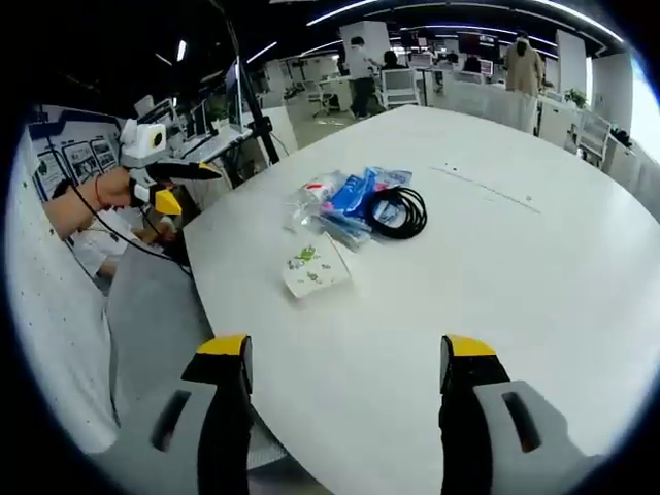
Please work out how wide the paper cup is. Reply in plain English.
That'd be about 0.079 m.

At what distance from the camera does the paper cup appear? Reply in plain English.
Looks like 0.271 m.

